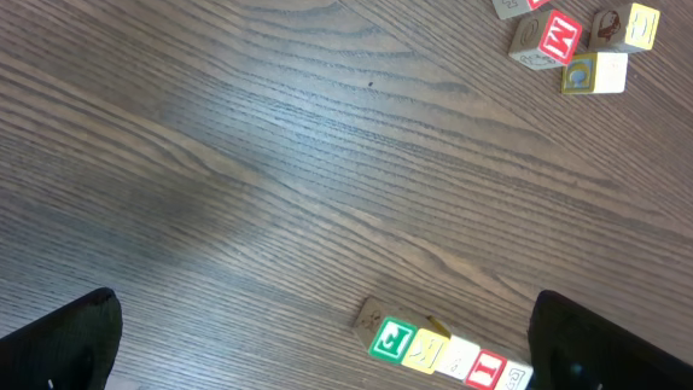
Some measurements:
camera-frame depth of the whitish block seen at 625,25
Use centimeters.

~29.5 cm

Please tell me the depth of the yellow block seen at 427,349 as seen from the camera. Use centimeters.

~28.1 cm

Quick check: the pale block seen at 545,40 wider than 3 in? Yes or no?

no

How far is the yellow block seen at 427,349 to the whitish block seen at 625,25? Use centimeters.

~28.5 cm

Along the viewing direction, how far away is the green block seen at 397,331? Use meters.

~0.272 m

